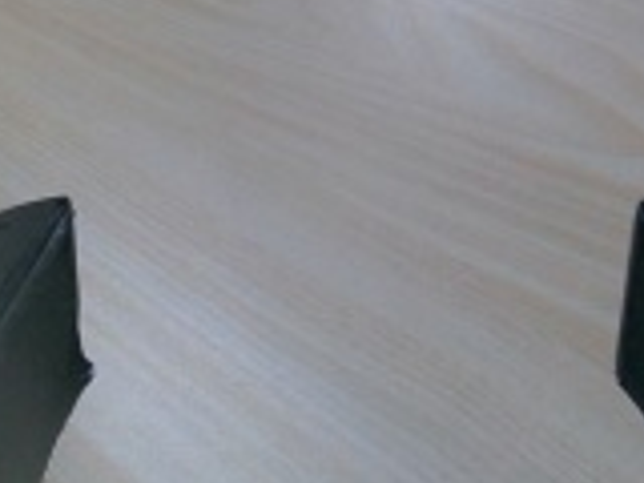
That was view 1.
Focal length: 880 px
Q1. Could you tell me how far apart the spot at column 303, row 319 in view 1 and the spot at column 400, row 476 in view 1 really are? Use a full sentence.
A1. In the real scene, the spot at column 303, row 319 in view 1 and the spot at column 400, row 476 in view 1 are separated by 4.1 centimetres, point to point.

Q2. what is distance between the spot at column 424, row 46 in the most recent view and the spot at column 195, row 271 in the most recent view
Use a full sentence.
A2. A straight line from the spot at column 424, row 46 in the most recent view to the spot at column 195, row 271 in the most recent view would be 9.3 centimetres long.

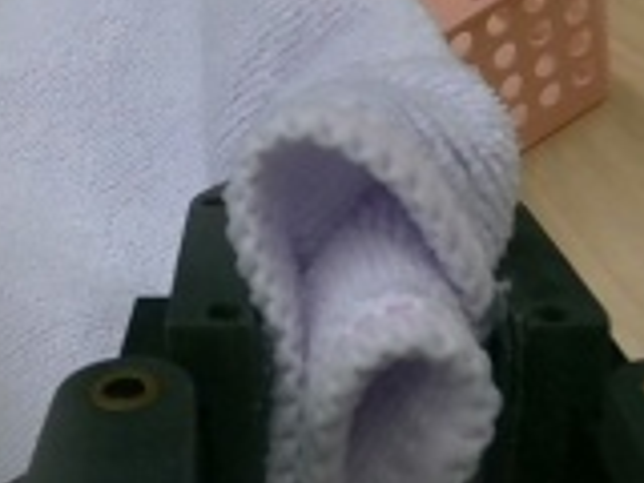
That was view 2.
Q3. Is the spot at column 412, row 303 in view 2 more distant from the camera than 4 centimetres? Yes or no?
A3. yes

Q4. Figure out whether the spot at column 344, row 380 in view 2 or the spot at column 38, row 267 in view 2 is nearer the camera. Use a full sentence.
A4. Between the spot at column 38, row 267 in view 2 and the spot at column 344, row 380 in view 2, the one that comes first in depth is the spot at column 344, row 380 in view 2.

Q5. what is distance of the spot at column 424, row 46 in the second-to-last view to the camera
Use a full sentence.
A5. The estimated depth of the spot at column 424, row 46 in the second-to-last view from the camera is 24.3 centimetres.

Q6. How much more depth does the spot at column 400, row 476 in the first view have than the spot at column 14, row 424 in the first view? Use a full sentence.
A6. Along the optical axis, the spot at column 400, row 476 in the first view is offset behind the spot at column 14, row 424 in the first view by 9.0 centimetres.

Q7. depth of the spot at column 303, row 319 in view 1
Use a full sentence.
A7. Seen from the camera, the spot at column 303, row 319 in view 1 lies at a depth of 19.2 centimetres.

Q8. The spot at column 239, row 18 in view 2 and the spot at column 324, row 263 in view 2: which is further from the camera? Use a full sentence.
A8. When the spot at column 239, row 18 in view 2 and the spot at column 324, row 263 in view 2 are compared by camera distance, the farther is the spot at column 239, row 18 in view 2.

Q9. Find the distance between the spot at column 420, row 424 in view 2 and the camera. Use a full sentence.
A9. The camera is separated from the spot at column 420, row 424 in view 2 by 8.3 centimetres.

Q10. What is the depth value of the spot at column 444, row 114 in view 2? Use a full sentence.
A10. The image puts the spot at column 444, row 114 in view 2 at a depth of 9.0 centimetres.

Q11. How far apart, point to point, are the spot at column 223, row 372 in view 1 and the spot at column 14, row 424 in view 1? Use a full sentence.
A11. Measured in 3D, the distance from the spot at column 223, row 372 in view 1 to the spot at column 14, row 424 in view 1 is 10.9 centimetres.

